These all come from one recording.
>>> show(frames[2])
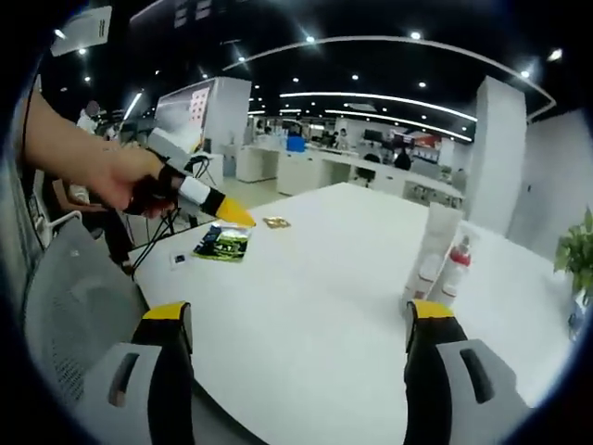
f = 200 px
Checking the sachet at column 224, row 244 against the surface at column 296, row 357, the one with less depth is the surface at column 296, row 357.
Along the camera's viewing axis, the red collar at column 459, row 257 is 21.2 centimetres out.
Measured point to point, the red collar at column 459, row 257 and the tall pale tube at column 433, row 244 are 4.9 centimetres apart.
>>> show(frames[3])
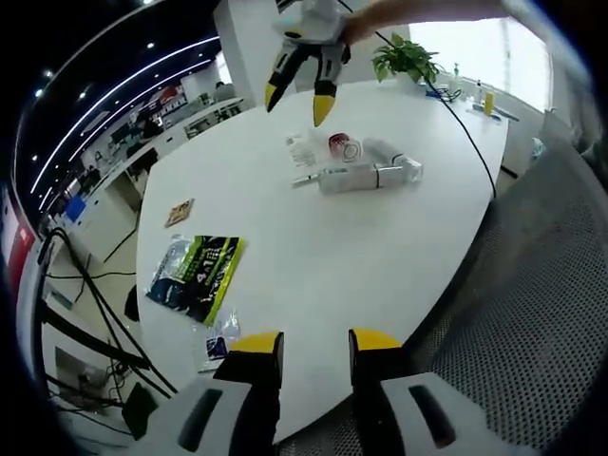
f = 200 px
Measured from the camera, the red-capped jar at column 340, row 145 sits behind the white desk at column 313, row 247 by 10.0 centimetres.
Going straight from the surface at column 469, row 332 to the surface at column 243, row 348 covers 18.3 centimetres.
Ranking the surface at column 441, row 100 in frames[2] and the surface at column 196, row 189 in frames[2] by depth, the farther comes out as the surface at column 441, row 100 in frames[2].
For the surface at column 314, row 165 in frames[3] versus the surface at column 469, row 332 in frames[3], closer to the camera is the surface at column 469, row 332 in frames[3].
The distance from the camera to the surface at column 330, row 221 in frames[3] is 24.1 centimetres.
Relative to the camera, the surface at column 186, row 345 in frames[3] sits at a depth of 16.3 centimetres.
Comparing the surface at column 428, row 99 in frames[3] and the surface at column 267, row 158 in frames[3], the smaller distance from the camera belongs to the surface at column 267, row 158 in frames[3].
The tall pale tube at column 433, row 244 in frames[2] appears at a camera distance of 24.4 centimetres.
